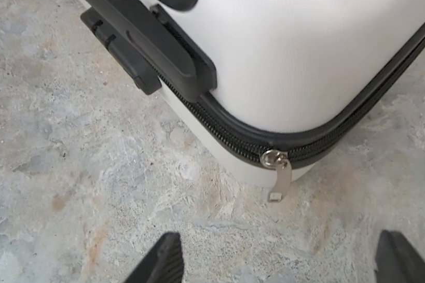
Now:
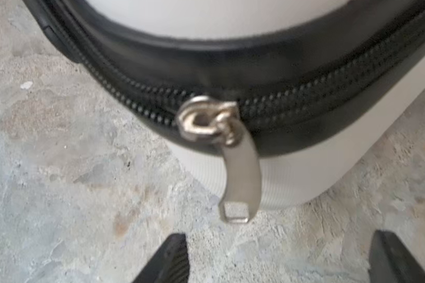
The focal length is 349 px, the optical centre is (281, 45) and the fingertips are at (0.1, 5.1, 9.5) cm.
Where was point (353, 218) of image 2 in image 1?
[242, 188]
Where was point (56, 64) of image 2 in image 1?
out of view
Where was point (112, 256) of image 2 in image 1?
[52, 227]
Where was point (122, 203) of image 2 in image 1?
[59, 186]
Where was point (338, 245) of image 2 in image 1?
[230, 207]
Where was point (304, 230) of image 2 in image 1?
[206, 198]
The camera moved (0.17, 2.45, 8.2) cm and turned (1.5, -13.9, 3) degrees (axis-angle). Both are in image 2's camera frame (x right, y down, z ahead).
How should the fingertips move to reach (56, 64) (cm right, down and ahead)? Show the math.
In image 1: out of view, so can't triangulate
Depth ≈ 27.7 cm
Right of the camera = (x − centre x) × depth / focal length = (56 − 281) × 27.7 / 349 = -17.9 cm
Down from the camera = (y − centre y) × depth / focal length = (64 − 45) × 27.7 / 349 = 1.5 cm
From the fingertips = (right, down, depth) − fingertips = (-17.9, 1.5, 27.7) − (0.1, 5.1, 9.5) = (-18.0, -3.6, 18.2) cm
Between the fingers? no
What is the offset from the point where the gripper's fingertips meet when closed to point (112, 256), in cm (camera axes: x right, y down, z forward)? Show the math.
In image 1: (52, 227)
Lens distortion: small
Without the rotation = (52, 227) rotated by (-1.5, 13.9, -3) degrees = (165, 226)
Disparity in x = 165 − 112 = 53 px
Pixels from centre = 165 − 281 = -116 px
Depth = (focal length × move right − pixels from centre × move ahead) / disparity = (349 × 0.17 − (-116) × 8.2) / 53 = (59.33 − (-951.2)) / 53 = 1010.53 / 53 = 19.1 cm
Right of the camera ≈ -9.2 cm
Down from the camera ≈ 10.8 cm
From the fingertips = (right, down, depth) − fingertips = (-9.2, 10.8, 19.1) − (0.1, 5.1, 9.5) = (-9.3, 5.7, 9.6) cm
Between the fingers? no
